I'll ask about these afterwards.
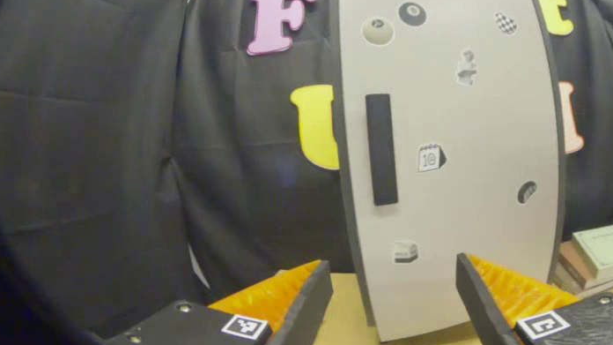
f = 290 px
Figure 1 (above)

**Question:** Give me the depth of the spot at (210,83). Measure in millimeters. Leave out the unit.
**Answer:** 1032

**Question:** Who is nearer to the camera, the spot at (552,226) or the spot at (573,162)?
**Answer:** spot at (552,226)

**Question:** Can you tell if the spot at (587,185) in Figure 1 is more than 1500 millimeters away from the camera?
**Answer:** no

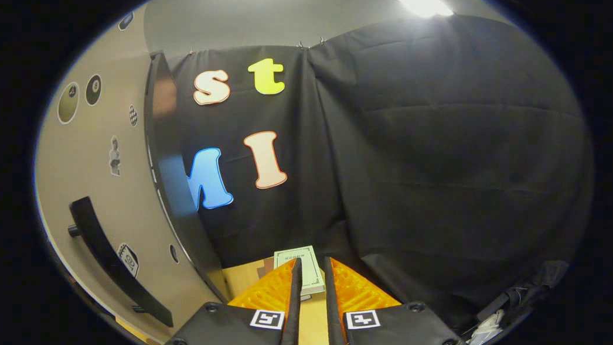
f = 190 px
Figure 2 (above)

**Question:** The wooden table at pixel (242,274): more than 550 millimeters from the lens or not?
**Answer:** yes

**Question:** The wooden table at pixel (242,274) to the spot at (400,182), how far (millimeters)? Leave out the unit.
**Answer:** 891

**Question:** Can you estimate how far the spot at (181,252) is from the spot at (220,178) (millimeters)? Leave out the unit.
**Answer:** 536

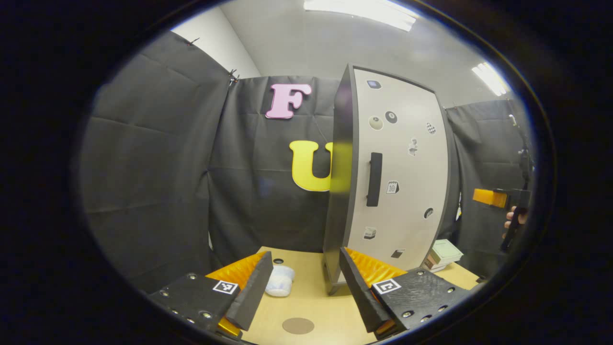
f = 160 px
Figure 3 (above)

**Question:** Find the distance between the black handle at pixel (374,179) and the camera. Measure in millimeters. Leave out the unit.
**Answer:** 327

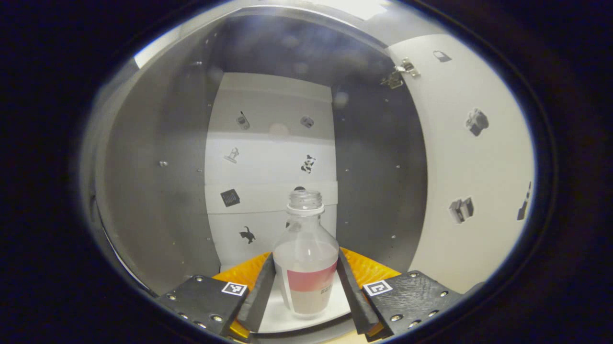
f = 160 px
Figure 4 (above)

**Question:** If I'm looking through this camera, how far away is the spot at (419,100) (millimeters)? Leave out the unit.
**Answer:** 184

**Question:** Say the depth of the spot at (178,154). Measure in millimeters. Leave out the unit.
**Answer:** 166

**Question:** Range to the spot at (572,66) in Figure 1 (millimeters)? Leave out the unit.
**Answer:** 665

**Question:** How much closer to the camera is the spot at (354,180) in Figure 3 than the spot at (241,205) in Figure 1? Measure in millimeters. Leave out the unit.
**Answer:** 679

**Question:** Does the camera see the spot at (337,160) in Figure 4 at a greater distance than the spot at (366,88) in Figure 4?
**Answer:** yes

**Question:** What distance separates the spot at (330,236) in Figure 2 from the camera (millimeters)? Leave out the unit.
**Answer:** 1002

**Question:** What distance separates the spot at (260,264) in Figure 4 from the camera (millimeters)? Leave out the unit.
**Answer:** 108

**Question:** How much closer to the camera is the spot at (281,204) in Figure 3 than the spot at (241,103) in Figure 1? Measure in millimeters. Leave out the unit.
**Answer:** 148

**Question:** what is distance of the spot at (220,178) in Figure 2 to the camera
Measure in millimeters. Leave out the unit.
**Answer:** 809

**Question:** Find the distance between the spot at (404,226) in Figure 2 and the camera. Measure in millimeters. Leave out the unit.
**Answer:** 735

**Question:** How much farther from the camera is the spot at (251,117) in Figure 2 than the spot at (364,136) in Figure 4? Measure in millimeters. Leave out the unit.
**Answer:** 551

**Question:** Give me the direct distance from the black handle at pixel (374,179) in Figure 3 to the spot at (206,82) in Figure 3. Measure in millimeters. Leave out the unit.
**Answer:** 1120

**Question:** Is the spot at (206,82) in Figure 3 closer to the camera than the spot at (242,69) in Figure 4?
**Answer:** no

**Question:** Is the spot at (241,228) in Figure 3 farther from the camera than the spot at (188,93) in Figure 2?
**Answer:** yes

